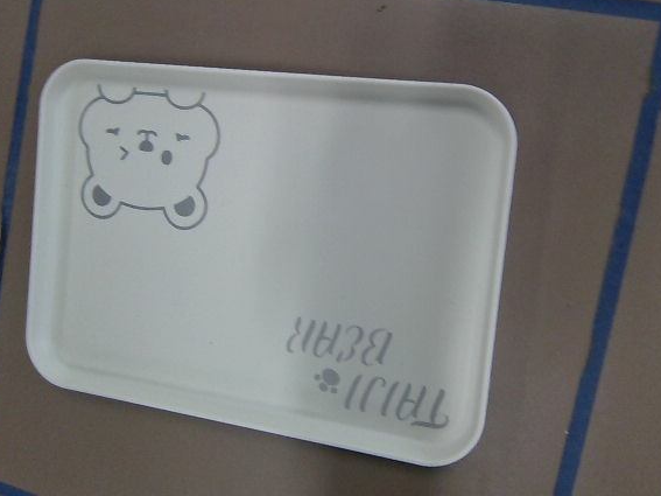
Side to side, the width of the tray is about 31.1 cm.
